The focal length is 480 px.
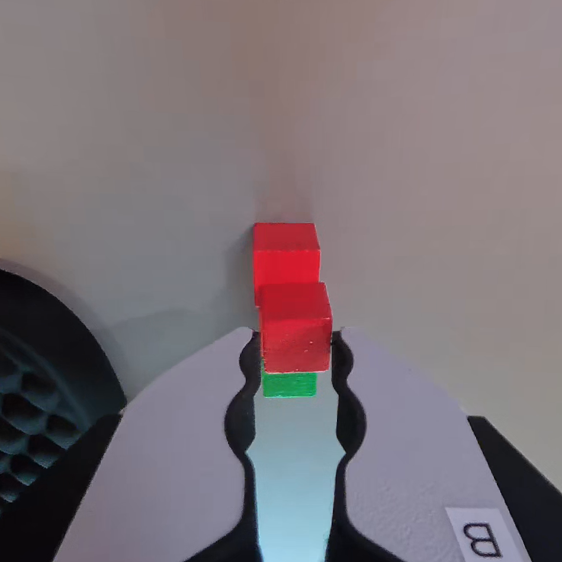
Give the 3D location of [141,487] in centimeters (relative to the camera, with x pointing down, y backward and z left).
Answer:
(3.4, -7.4, 2.3)

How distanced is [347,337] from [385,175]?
0.202ft

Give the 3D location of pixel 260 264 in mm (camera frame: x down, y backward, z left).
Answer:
(-4, -148, 6)

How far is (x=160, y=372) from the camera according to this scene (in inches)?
7.64

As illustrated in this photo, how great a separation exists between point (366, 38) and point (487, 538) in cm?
12.6

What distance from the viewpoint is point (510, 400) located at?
211 millimetres

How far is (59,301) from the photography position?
0.571 ft

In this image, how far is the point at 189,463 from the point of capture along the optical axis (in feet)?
0.261

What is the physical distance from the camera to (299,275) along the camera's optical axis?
15.0 centimetres

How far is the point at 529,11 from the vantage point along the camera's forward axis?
137 millimetres

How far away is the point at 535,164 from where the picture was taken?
15.7cm

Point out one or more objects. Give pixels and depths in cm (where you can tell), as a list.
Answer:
- red cube (295,339): 13.8 cm
- green cube (289,384)

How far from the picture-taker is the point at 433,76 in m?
0.144
